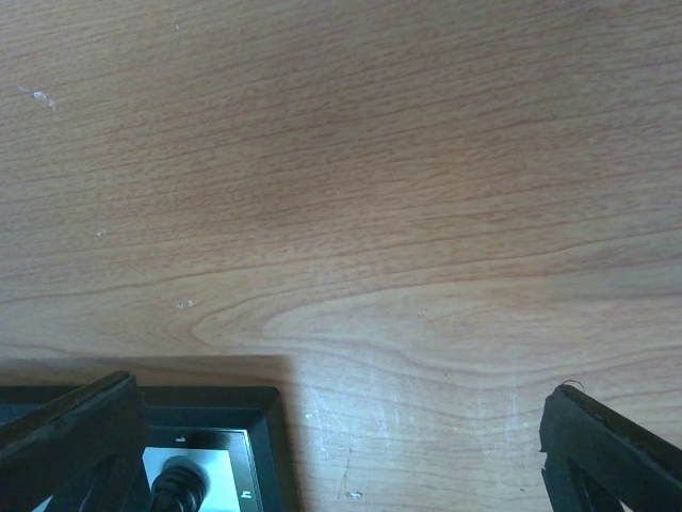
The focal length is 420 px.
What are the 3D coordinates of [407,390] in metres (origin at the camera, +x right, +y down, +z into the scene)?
(0.021, 0.043, 0.134)

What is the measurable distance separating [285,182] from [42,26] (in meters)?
0.092

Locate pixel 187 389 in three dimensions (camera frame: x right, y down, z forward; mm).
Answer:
(-55, 48, 148)

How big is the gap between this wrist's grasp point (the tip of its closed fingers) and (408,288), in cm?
4.3

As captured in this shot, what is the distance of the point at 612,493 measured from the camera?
0.065 metres

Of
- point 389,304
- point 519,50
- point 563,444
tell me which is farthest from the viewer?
point 389,304

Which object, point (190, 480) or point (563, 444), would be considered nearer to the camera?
point (563, 444)

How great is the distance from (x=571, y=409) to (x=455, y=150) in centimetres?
7.0

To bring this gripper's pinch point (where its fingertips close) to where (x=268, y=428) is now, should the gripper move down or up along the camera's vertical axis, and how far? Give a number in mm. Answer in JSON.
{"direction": "down", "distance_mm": 21}

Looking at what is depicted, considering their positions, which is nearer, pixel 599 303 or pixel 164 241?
pixel 599 303

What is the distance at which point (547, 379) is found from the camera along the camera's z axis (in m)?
0.124

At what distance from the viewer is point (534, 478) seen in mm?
132

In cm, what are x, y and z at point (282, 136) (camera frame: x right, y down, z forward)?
(-1.7, -3.5, 12.3)

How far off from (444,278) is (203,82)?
93 mm

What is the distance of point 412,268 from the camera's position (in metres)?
0.124

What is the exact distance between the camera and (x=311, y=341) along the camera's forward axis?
0.448ft

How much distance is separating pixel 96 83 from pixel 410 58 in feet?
0.321

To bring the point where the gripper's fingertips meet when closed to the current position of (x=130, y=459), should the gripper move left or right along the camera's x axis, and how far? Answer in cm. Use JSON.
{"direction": "left", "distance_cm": 4.8}

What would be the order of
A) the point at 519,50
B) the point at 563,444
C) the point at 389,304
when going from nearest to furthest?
1. the point at 563,444
2. the point at 519,50
3. the point at 389,304

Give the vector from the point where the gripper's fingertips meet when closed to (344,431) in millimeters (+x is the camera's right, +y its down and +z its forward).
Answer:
(0, 26, 46)

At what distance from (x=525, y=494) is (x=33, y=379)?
0.187m

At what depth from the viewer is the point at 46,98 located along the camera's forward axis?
0.135 meters

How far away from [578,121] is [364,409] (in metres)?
0.106

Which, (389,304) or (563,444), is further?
(389,304)

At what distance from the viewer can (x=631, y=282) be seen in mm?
113

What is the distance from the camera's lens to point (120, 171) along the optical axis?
0.445 feet

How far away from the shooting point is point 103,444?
0.270 ft
